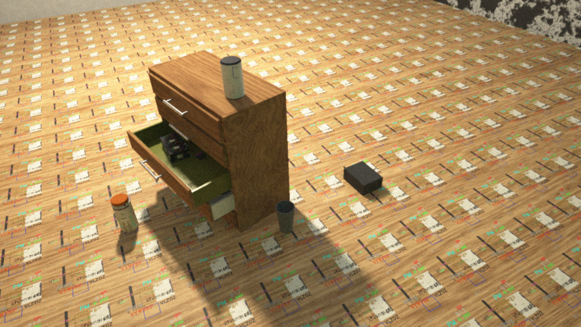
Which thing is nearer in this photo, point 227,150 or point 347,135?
point 227,150

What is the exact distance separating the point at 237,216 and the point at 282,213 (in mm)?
172

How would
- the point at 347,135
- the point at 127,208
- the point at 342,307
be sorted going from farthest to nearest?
the point at 347,135 > the point at 127,208 > the point at 342,307

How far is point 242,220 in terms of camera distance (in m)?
1.426

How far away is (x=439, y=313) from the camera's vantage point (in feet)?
3.847

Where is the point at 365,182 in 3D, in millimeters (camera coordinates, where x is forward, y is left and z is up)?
(1574, -304, -78)

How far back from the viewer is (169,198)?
161.7 centimetres

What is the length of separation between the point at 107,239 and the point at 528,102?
223.1 centimetres

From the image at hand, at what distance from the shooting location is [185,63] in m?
1.479

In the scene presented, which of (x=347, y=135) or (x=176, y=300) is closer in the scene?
(x=176, y=300)

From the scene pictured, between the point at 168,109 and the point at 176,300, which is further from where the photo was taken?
the point at 168,109

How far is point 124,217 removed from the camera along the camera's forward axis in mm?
1419

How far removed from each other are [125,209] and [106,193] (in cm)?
31.4

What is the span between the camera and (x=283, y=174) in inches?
57.69

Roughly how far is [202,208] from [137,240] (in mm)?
301

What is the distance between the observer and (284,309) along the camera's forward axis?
1.195m

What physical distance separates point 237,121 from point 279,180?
358 millimetres

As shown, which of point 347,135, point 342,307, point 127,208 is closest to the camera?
point 342,307

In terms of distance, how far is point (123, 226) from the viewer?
4.748 ft

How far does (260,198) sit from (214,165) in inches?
8.16

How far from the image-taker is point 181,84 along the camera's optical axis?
133.6 centimetres

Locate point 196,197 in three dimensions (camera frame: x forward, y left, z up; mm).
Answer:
(1250, 302, -110)

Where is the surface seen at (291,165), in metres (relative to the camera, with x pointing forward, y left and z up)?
(1.770, -0.004, -0.010)
